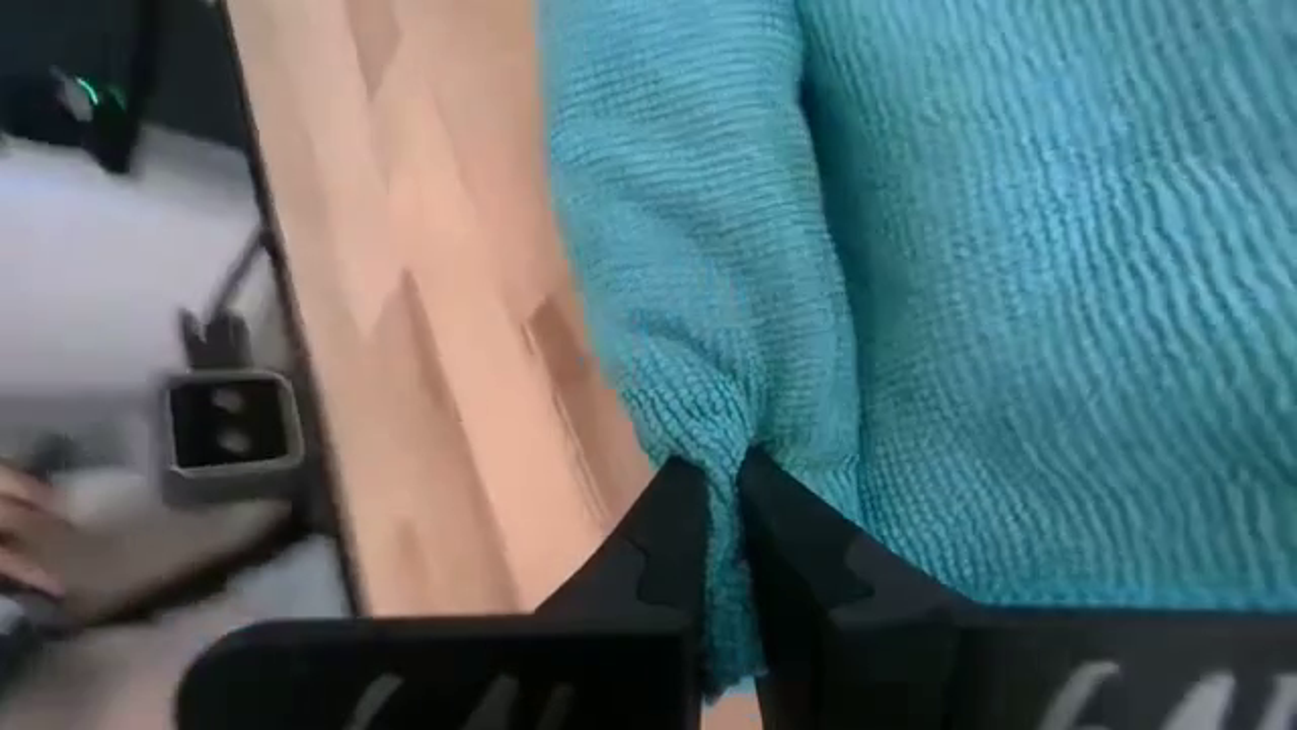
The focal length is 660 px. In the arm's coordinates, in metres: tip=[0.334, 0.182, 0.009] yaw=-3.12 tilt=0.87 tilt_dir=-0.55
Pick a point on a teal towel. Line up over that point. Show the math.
Teal towel: pixel (925, 205)
Going straight down, the gripper lands at: (778, 473)
Offset right in the picture ≈ 0.030 m
Offset up in the picture ≈ 0.042 m
Picture right, in the arm's axes = (cos(yaw), sin(yaw)) = (cos(-3.12), sin(-3.12)) = (-1.000, -0.022)
Picture up, in the arm's axes = (-sin(yaw), cos(yaw)) = (0.022, -1.000)
Move = offset right × picture right + offset up × picture up = 0.030 × (-1.000, -0.022) + 0.042 × (0.022, -1.000) = (-0.029, -0.043) m
Goal = tip + move = (0.334, 0.182) + (-0.029, -0.043) = (0.305, 0.139) m
Length of the move = √((-0.029)² + (-0.043)²) = 0.052 m
Lined up before moving (within 0.02 m)? 0.052 ≥ 0.02, so no
